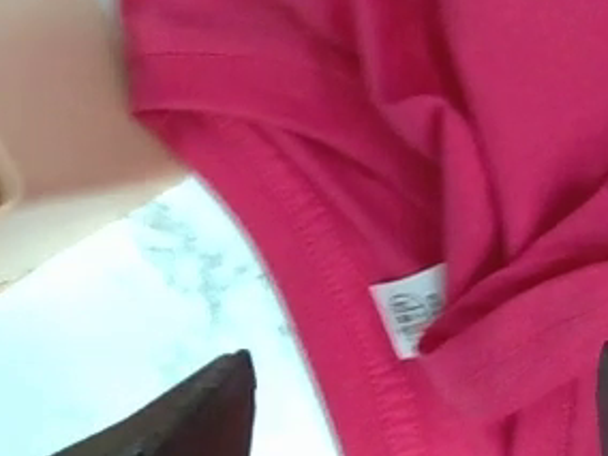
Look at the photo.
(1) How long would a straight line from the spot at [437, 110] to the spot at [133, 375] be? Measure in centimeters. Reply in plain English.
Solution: Straight-line distance, the spot at [437, 110] to the spot at [133, 375]: 14 cm.
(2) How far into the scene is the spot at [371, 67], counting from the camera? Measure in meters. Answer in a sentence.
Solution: Seen from the camera, the spot at [371, 67] lies at a depth of 0.22 m.
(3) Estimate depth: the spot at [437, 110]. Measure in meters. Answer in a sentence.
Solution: The distance between the lens and the spot at [437, 110] is 0.22 m.
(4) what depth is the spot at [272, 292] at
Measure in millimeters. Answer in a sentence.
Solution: The z-distance from the camera to the spot at [272, 292] is 270 mm.
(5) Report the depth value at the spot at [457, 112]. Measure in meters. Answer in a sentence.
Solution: Looking through the camera, the spot at [457, 112] is about 0.23 m away.
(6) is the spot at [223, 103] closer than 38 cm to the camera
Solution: yes
